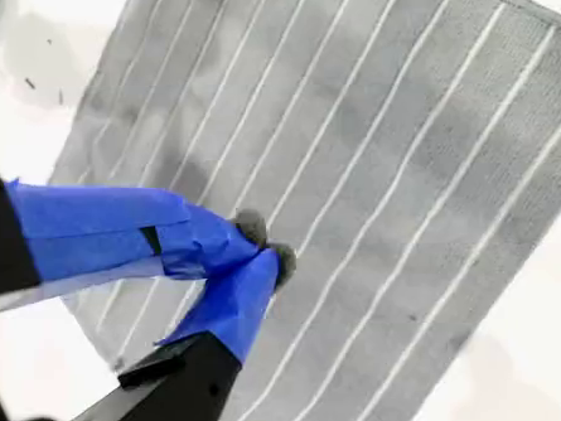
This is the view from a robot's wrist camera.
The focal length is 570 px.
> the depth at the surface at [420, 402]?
0.232 meters
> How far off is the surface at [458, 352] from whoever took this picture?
0.224 meters
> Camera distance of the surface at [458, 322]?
0.223 meters
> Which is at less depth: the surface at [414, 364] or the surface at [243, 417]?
the surface at [414, 364]
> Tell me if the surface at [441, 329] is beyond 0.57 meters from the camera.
no
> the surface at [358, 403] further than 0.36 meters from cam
no
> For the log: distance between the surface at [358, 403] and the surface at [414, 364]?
0.032 meters
